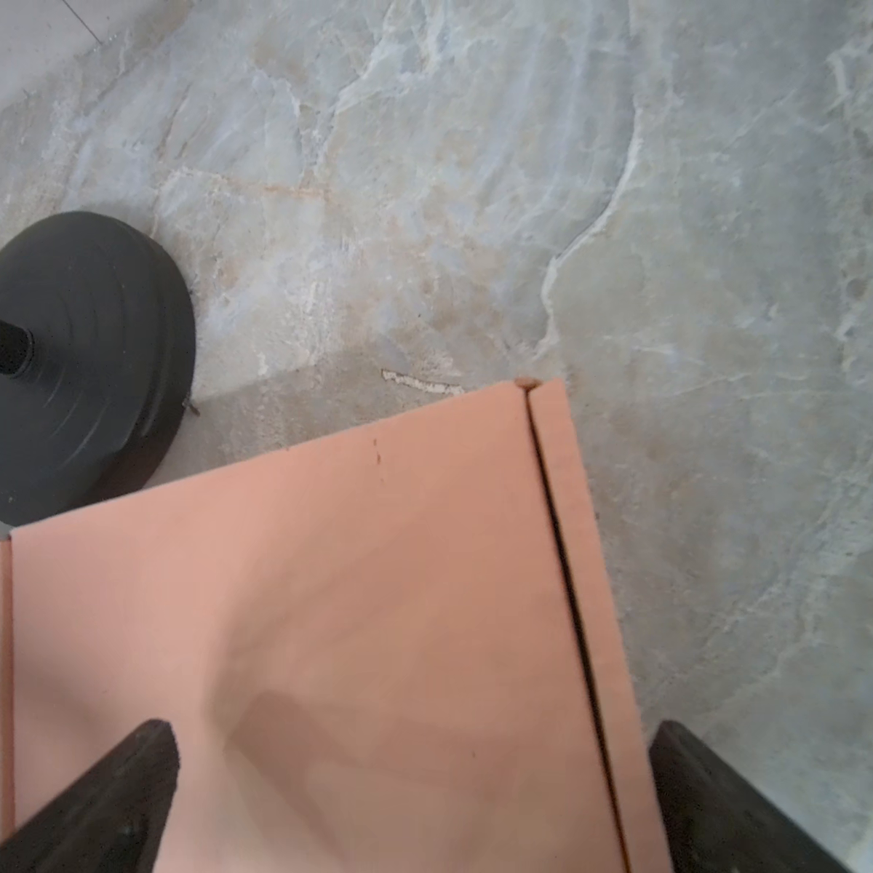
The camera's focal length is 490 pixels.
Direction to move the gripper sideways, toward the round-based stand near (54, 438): left.
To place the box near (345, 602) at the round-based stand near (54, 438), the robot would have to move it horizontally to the left in the image.
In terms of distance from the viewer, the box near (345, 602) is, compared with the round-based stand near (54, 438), closer.
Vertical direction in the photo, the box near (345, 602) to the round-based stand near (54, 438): up.
